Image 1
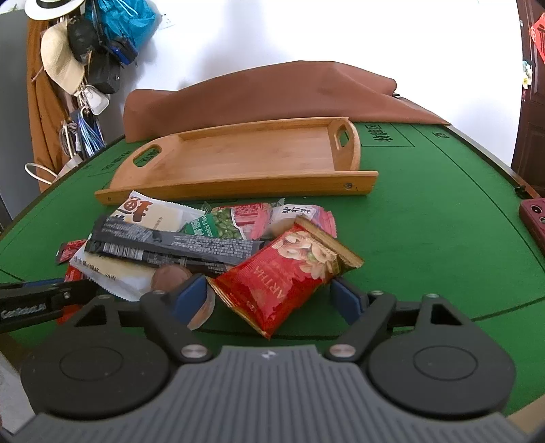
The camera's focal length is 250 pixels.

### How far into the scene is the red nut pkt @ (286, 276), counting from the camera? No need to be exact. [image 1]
13 cm

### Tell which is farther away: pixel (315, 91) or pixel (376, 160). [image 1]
Pixel (315, 91)

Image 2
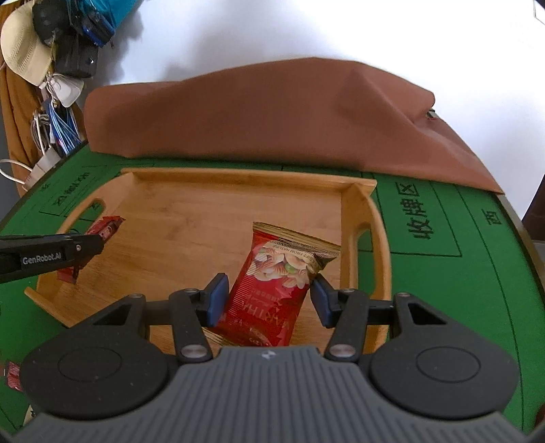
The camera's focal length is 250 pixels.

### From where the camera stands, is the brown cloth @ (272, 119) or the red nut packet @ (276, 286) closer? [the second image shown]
The red nut packet

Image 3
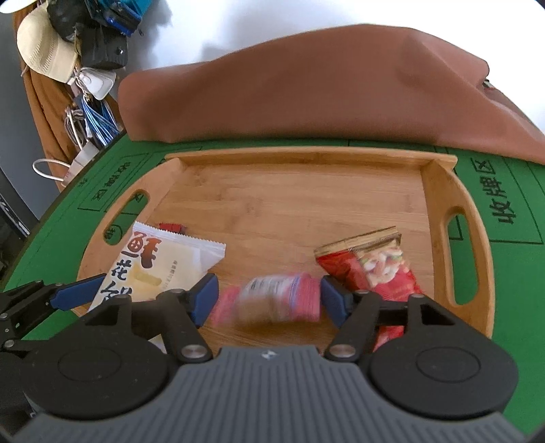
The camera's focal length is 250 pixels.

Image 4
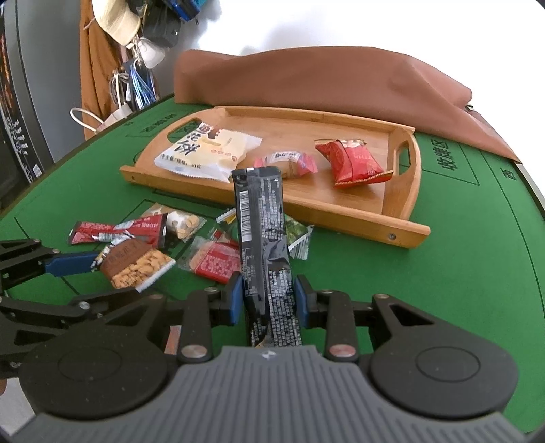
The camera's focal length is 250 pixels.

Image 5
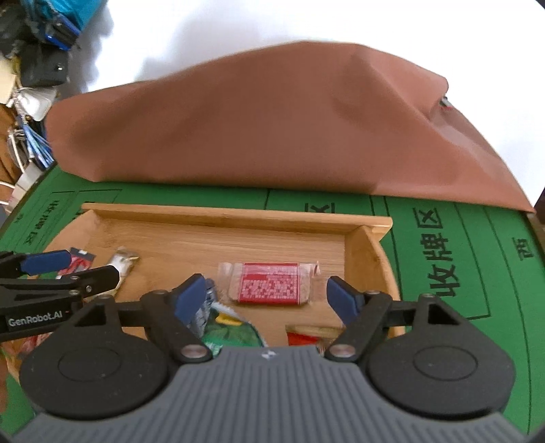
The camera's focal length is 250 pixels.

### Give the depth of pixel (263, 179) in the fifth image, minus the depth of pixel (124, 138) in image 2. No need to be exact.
-14 cm

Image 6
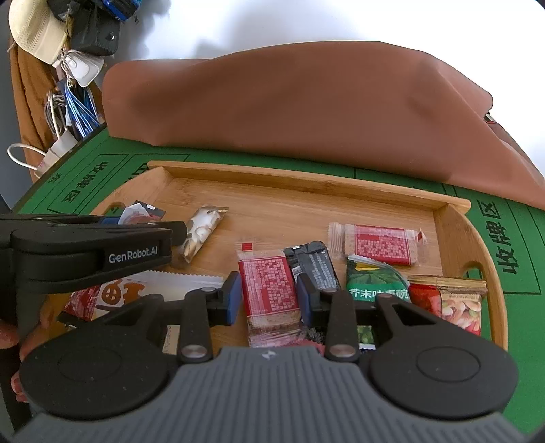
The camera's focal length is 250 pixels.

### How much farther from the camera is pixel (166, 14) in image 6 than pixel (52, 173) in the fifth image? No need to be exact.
17 cm

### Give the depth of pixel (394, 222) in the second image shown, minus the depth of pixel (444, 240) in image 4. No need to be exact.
7 cm

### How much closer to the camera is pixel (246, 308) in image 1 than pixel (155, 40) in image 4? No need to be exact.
57 cm

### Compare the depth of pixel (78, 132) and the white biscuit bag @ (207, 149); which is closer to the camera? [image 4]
The white biscuit bag @ (207, 149)

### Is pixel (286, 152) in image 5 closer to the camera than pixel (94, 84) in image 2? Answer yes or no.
Yes

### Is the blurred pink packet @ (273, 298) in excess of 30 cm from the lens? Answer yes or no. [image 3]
No

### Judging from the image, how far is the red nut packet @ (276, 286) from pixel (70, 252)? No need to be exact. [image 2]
14 cm

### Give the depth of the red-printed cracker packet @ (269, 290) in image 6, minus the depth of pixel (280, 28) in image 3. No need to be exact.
-50 cm

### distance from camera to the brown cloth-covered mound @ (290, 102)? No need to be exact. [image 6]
31 cm

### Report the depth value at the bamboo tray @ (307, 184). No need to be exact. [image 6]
25 cm

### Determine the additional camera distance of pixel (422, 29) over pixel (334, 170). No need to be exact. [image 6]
17 cm

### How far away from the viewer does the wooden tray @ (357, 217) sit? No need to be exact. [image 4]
20 cm

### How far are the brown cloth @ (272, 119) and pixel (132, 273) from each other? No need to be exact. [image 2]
31 cm

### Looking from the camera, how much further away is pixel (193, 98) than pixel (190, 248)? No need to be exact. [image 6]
14 cm

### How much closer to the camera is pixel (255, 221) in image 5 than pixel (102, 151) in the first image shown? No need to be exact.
44 cm

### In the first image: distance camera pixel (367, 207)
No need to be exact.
24 cm

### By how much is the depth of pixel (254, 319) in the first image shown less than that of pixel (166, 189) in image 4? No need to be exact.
18 cm

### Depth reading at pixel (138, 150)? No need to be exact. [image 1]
40 cm

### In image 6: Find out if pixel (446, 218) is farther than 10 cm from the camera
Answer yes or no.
Yes

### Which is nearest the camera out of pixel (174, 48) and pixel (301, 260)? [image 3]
Pixel (301, 260)

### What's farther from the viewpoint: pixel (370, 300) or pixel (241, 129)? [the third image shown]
Pixel (241, 129)

